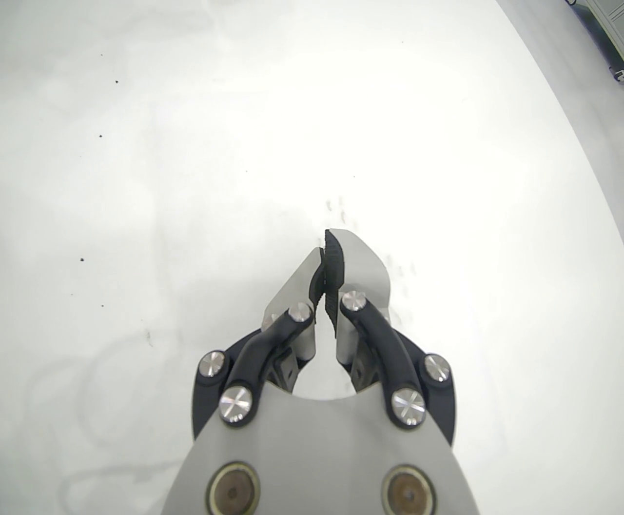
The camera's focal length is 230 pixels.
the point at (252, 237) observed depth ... 16 centimeters
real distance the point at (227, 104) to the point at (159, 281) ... 14 centimeters
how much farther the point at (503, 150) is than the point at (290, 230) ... 5 centimeters
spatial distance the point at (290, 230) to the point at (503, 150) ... 21 centimeters
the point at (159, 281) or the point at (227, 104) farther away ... the point at (227, 104)
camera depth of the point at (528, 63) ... 24 centimeters
